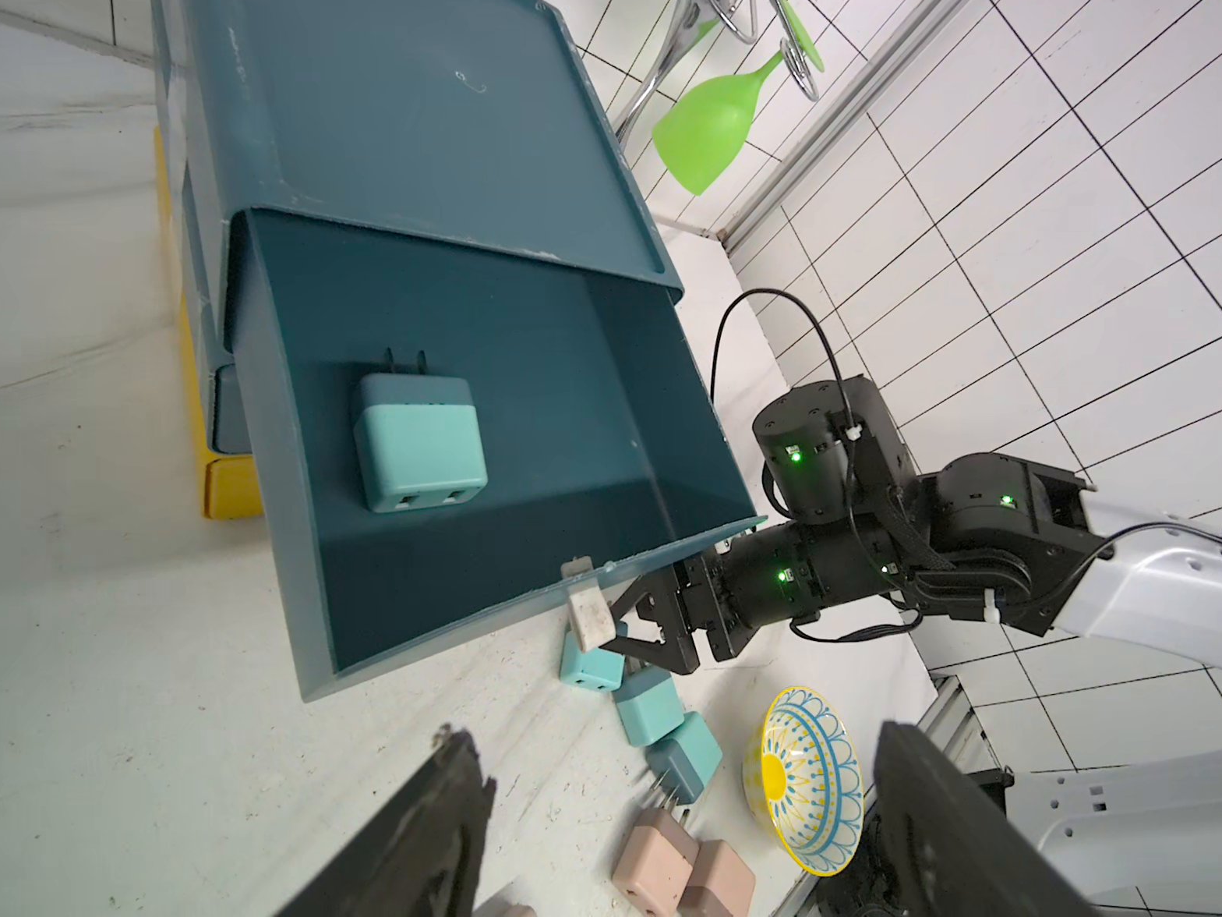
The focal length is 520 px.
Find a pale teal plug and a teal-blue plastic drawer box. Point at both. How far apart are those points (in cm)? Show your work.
Pale teal plug: at (418, 444), depth ~ 19.1 cm
Teal-blue plastic drawer box: at (418, 207), depth ~ 18.4 cm
Offset across the image ~ 7.8 cm
Depth offset = 19.1 - 18.4 = 0.7 cm
Total distance = sqrt(offset across the image**2 + depth offset**2) = sqrt(7.8**2 + 0.7**2) = 7.8 cm
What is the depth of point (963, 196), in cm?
67.3
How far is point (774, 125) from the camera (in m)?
0.738
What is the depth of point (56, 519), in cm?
25.2
